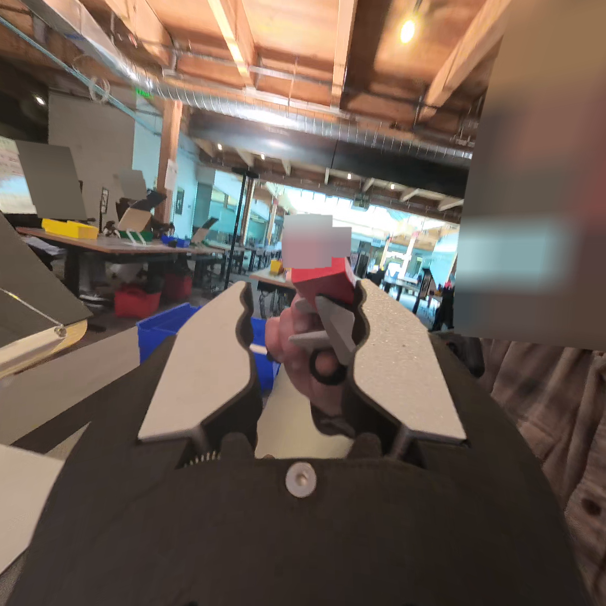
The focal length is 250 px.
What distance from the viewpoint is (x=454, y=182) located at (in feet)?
13.198

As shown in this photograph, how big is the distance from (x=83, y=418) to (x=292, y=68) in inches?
186.03

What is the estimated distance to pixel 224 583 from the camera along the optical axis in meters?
0.038

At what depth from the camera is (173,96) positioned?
355.2cm

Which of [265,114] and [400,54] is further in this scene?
[265,114]

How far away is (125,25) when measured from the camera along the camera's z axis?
322.3 cm

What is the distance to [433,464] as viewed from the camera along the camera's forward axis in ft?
0.180

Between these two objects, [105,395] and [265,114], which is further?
[265,114]

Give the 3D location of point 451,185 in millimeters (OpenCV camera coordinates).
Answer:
(2369, -1881, 4056)

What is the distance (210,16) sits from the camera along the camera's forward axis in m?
3.042

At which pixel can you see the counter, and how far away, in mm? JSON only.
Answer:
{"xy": [65, 387], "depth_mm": 439}

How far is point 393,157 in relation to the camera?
3.978 metres

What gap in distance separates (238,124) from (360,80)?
1916 millimetres

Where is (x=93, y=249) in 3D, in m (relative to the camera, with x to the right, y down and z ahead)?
(-1.701, -0.434, 2.062)

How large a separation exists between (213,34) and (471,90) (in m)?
3.327

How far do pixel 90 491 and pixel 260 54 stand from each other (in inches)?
193.16

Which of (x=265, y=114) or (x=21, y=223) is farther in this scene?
(x=265, y=114)

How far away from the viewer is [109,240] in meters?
2.326
